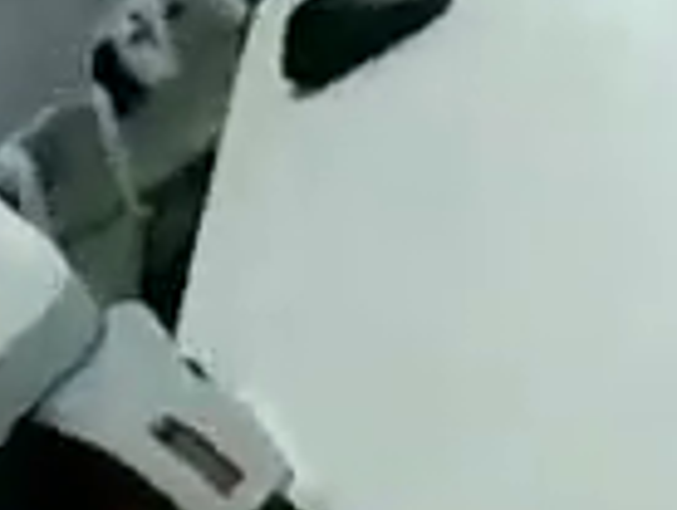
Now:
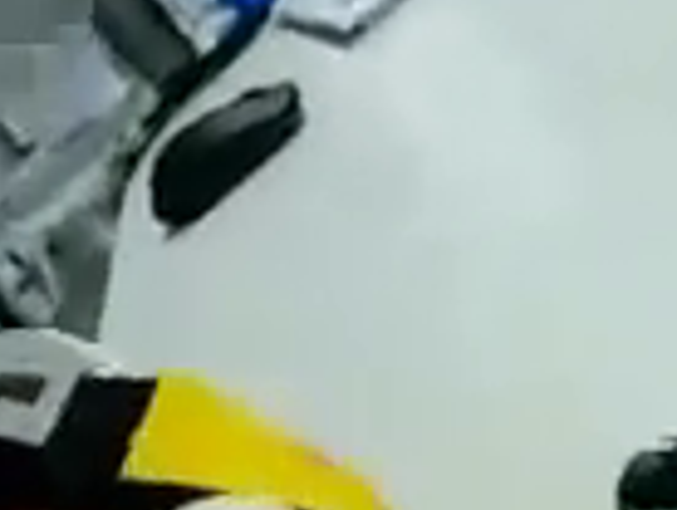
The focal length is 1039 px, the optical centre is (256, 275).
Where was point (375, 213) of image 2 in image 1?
[505, 163]
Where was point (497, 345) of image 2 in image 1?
[603, 396]
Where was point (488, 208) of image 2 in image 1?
[621, 213]
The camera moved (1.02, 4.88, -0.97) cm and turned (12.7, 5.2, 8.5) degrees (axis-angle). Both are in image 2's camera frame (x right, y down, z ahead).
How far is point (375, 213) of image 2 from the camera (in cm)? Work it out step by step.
Same point in image 1: (505, 163)
Lens distortion: small
Without the rotation = (505, 163) rotated by (-12.7, -5.2, -8.5) degrees = (405, 365)
Shift in y = 365 - 213 = 152 px
Pixels from centre = 365 - 275 = 90 px
Depth = (focal length * move down - pixels from centre * move ahead) / shift = (1039 * 4.88 - 90 * (-0.97)) / 152 = (5070.32 - (-87.3)) / 152 = 5157.62 / 152 = 33.9 cm
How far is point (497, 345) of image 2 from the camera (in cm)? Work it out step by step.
Same point in image 1: (603, 396)
Lens distortion: too large to triangulate
Depth: about 22.3 cm
